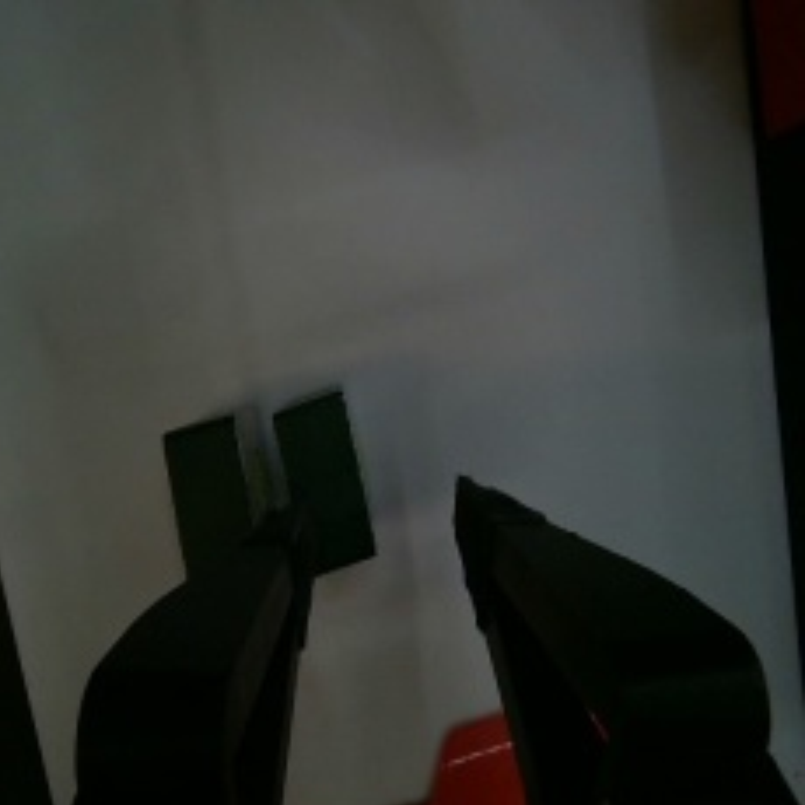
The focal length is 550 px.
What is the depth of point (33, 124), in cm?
18.2
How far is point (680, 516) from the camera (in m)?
0.197
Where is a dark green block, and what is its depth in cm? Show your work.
Pixel: (320, 463)
Opposite edges: (293, 491), (357, 475)
Apparent size = √((357 − 293)² + (491 − 475)²) = 66 px
Actual size ≈ 2.1 cm
Depth = focal length × actual size / apparent size = 550 × 2.1 / 66 = 17.5 cm
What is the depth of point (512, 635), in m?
0.118
